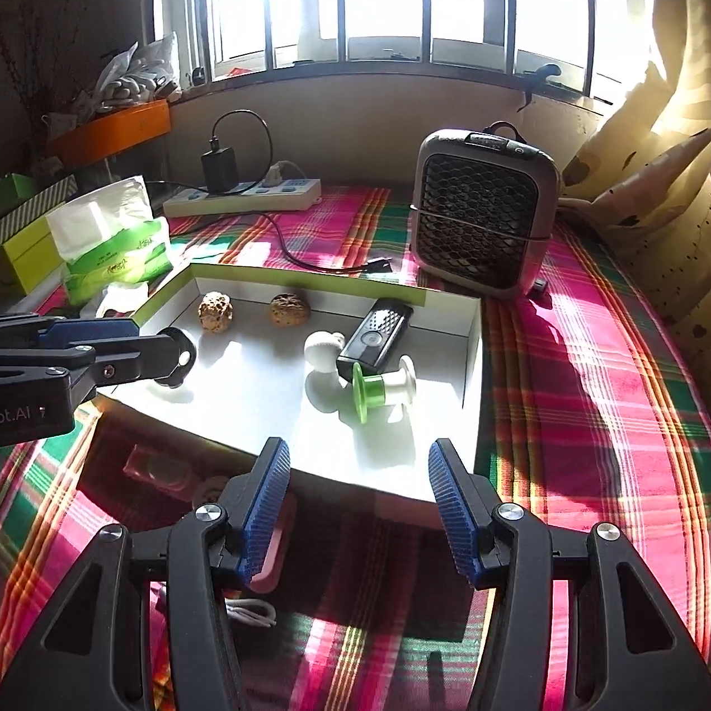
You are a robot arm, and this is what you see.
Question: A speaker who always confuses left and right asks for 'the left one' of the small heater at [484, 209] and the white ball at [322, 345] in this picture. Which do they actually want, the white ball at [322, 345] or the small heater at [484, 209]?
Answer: The small heater.

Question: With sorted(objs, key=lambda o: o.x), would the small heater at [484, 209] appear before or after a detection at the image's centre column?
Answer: After.

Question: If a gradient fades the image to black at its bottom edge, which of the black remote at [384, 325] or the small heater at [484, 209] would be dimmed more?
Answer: The black remote.

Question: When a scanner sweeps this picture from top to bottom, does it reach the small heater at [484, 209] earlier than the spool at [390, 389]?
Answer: Yes.

